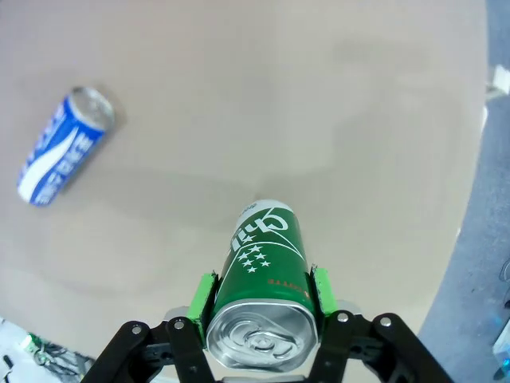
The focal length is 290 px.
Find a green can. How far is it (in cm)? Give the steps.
Pixel: (263, 247)
Opposite edges: (220, 285), (310, 285)
Apparent span = 310 - 220 = 90 px
True span ~ 3.9 cm
Distance = focal length * true span / apparent span = 290 * 3.9 / 90 = 12.6 cm
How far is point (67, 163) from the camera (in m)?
0.23
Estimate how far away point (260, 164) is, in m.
0.25
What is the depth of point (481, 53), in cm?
18.4
